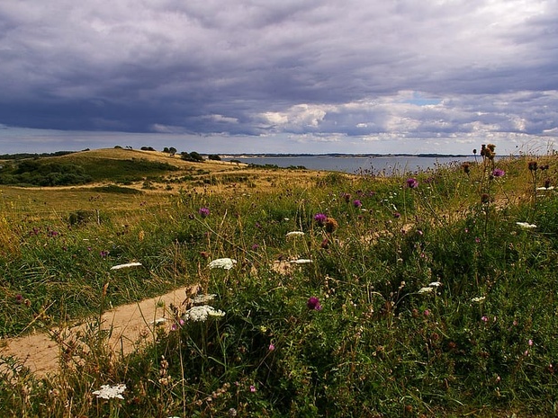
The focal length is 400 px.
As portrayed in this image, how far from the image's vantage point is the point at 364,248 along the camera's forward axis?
4.07 m

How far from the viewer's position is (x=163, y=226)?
6.65 metres

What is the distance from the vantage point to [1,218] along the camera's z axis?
6055 millimetres

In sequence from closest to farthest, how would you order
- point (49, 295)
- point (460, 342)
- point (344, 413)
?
point (344, 413) → point (460, 342) → point (49, 295)

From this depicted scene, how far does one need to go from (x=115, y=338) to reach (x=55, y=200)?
19.5m

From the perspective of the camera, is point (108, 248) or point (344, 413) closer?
point (344, 413)

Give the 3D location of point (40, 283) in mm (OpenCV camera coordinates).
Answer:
(-2768, 869, 4592)

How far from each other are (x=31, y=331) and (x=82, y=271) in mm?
1260

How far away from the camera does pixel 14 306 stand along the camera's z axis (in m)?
4.19

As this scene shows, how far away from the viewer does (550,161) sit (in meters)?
9.55

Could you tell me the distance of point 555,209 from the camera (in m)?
4.40

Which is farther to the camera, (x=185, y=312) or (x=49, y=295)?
(x=49, y=295)

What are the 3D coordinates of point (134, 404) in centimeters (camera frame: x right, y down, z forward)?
(-80, 108, 218)

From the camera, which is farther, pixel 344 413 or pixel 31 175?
pixel 31 175

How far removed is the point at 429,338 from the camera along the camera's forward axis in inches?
108

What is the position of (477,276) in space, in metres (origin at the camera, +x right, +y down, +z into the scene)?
(1.71, 0.58, 3.43)

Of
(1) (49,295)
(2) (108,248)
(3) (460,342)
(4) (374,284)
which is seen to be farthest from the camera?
(2) (108,248)

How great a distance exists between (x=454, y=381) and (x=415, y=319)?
22.3 inches

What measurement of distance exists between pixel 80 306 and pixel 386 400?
340cm

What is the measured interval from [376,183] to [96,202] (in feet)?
50.6

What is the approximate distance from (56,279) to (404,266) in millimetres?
4065

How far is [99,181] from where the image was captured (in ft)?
143

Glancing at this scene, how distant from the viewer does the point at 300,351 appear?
235cm
